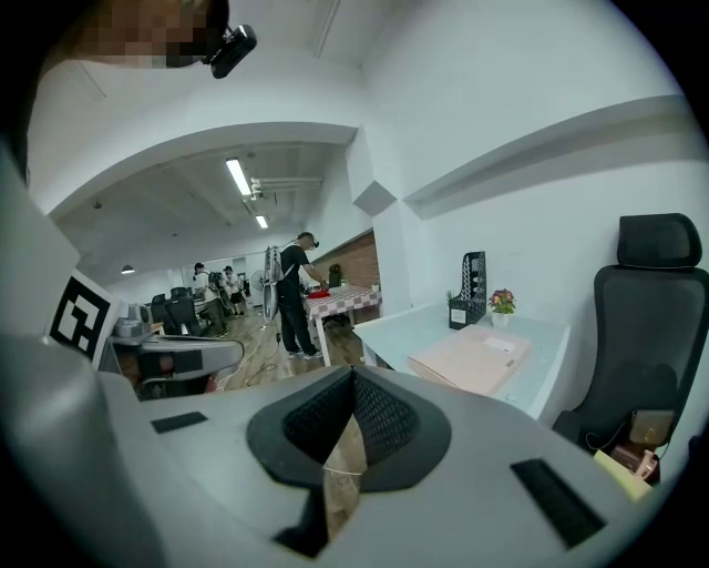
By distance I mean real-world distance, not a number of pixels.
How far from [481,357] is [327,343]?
7.540 ft

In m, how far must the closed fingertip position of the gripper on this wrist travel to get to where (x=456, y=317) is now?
0.683

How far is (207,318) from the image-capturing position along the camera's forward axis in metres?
2.726

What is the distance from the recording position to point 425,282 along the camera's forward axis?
1.147m

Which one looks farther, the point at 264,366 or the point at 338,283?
the point at 338,283

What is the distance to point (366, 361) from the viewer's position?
0.909 metres

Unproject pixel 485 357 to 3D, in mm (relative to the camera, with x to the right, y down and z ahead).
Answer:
(350, 198, 348)

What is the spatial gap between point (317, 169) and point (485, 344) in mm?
3625

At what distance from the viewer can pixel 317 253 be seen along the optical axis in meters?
4.215

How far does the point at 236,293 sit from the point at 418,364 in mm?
5131

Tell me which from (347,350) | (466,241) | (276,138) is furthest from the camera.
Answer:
(347,350)

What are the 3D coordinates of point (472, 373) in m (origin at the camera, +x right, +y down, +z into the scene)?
(0.279, 0.212, 0.311)

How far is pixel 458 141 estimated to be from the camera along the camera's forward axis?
584 millimetres

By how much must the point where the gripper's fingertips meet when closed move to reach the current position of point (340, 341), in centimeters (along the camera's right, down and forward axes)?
(-17.1, 83.6, 232.6)

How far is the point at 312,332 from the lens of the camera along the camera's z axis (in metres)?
2.755

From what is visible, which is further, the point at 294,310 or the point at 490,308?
the point at 294,310

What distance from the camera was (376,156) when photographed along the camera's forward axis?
39.41 inches

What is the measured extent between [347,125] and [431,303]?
1.461 meters

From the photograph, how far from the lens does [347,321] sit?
3175 millimetres

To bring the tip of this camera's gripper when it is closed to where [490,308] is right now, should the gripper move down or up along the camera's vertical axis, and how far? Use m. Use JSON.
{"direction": "down", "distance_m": 0.087}

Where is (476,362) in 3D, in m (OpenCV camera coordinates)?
(0.317, 0.204, 0.344)

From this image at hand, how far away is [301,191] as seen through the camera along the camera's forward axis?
357.5cm

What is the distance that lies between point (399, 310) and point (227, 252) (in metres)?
5.367

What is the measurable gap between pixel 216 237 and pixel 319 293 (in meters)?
4.656

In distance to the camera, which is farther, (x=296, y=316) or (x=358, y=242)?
(x=358, y=242)

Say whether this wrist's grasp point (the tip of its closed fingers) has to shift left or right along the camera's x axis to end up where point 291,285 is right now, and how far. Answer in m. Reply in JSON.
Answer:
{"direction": "left", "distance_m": 0.683}

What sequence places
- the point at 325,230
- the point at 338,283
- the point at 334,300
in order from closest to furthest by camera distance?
the point at 334,300
the point at 338,283
the point at 325,230
